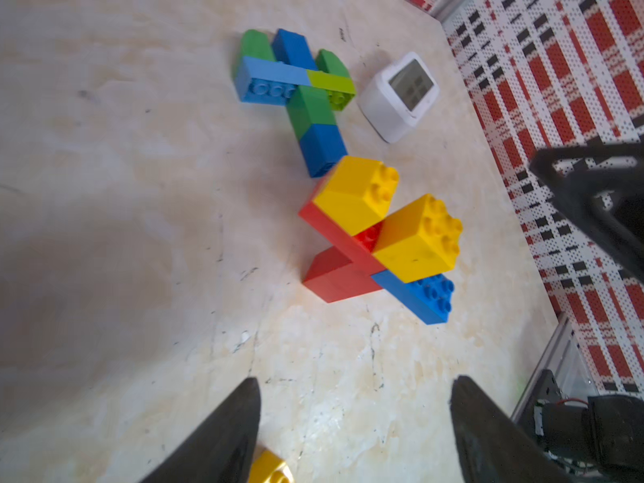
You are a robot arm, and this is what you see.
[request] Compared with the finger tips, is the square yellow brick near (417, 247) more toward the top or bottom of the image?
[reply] top
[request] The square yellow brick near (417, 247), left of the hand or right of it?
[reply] right
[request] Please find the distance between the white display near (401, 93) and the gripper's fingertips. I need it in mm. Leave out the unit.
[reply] 340
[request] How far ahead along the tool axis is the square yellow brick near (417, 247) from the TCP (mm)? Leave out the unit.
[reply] 69
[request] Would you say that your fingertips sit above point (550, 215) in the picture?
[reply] no
